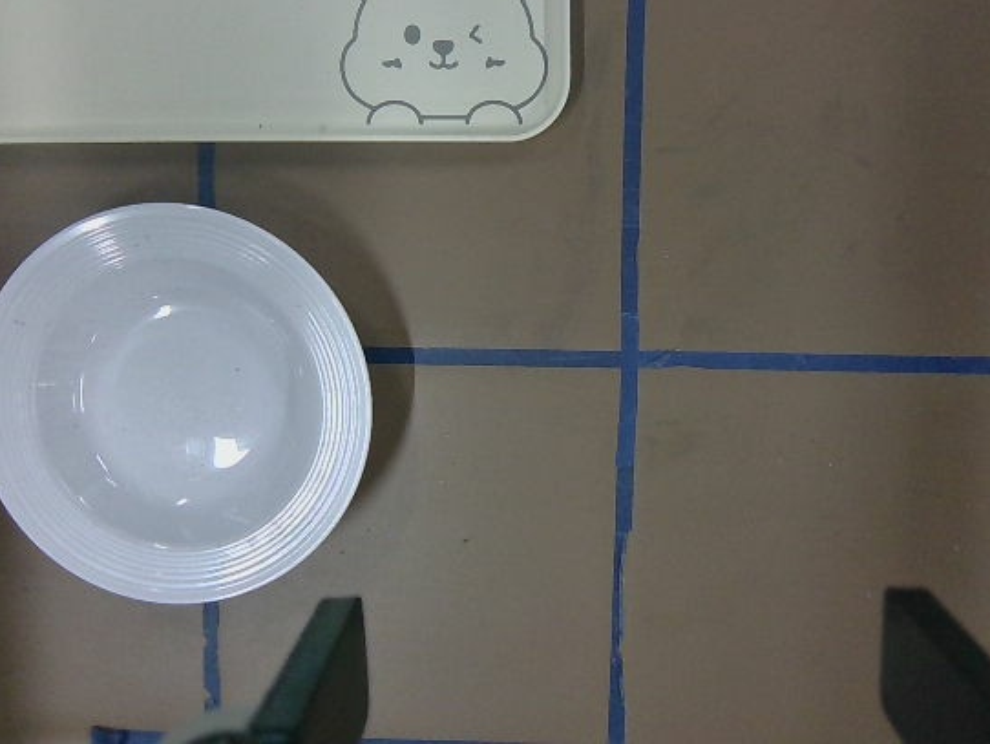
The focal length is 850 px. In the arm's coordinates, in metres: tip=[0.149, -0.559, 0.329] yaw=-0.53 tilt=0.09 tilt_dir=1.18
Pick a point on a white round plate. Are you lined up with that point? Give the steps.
White round plate: at (172, 406)
Going straight down, the gripper lands at: (589, 398)
Offset right in the image ≈ -0.243 m
Offset up in the image ≈ 0.003 m
Image right, in the arm's axes = (cos(yaw), sin(yaw)) = (cos(-0.53), sin(-0.53)) = (0.863, -0.506)
Image up, in the arm's axes = (-sin(yaw), cos(yaw)) = (0.506, 0.863)
Move = offset right · image right + offset up · image up = -0.243 · (0.863, -0.506) + 0.003 · (0.506, 0.863) = (-0.208, 0.126) m
Target = tip + move = (0.149, -0.559) + (-0.208, 0.126) = (-0.059, -0.433) m
Distance to move = √((-0.208)² + 0.126²) = 0.243 m
Lined up (within 0.02 m)? 0.243 ≥ 0.02, so no
